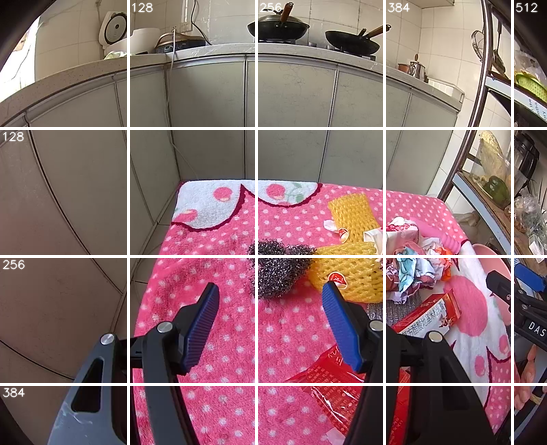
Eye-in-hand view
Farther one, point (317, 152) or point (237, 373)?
Point (317, 152)

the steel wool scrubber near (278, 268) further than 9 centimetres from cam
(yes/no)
Yes

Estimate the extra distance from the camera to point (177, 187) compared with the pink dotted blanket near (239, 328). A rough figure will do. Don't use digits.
Ninety centimetres

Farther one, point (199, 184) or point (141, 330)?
Point (199, 184)

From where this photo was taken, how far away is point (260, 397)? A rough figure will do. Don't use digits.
Fourteen centimetres

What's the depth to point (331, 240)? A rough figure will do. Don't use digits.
Twenty-seven centimetres

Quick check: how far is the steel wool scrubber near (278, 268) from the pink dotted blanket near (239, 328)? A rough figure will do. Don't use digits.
Seven centimetres

